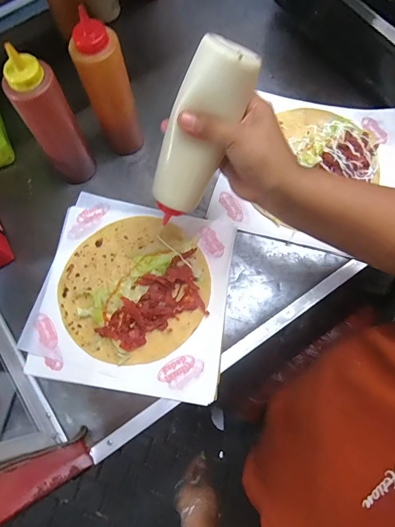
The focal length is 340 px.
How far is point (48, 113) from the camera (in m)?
0.434
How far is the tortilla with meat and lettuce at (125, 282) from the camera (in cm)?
47.9
